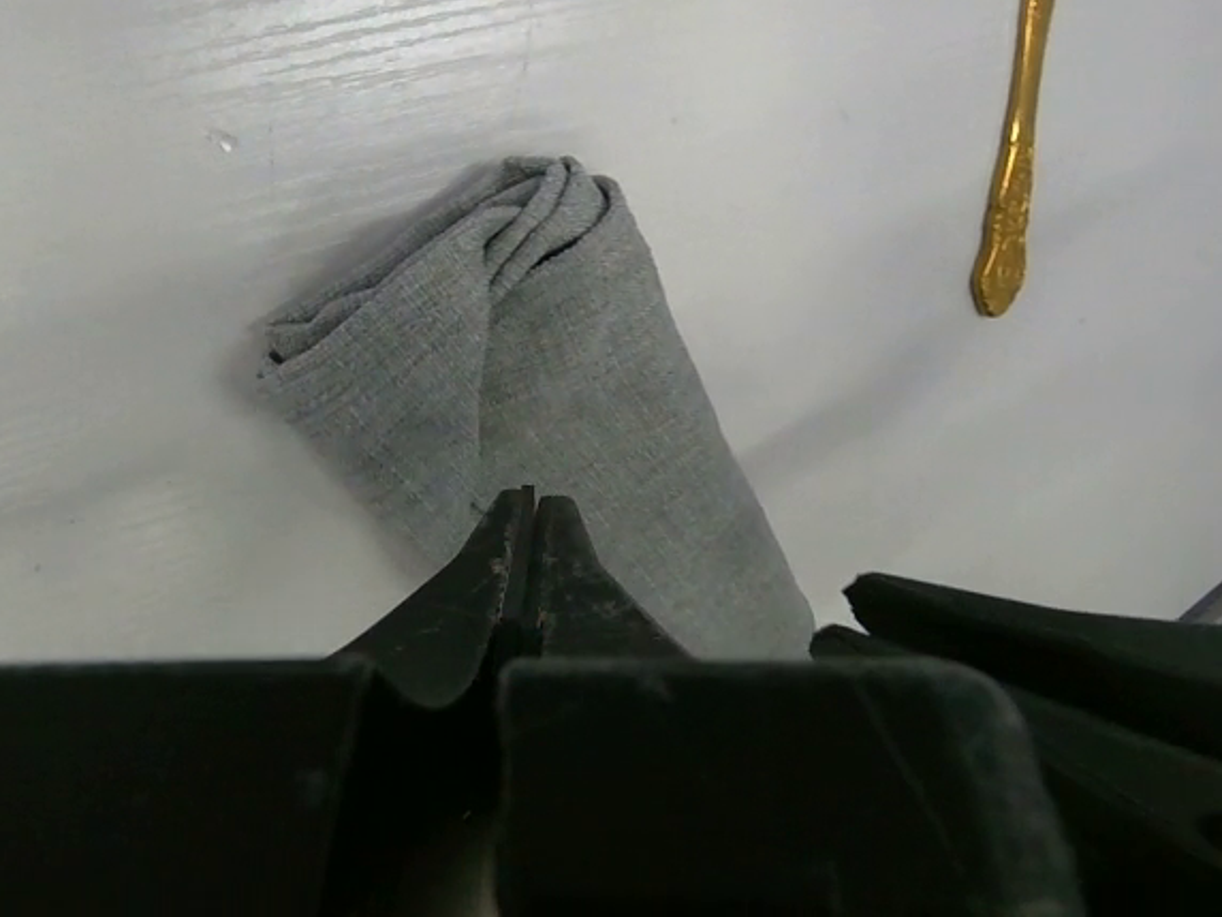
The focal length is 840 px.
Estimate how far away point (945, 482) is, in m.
0.329
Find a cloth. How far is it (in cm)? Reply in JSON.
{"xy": [505, 351], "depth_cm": 18.9}
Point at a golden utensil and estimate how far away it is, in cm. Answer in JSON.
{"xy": [998, 274], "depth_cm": 30.0}
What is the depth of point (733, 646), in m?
0.250
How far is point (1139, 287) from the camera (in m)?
0.366
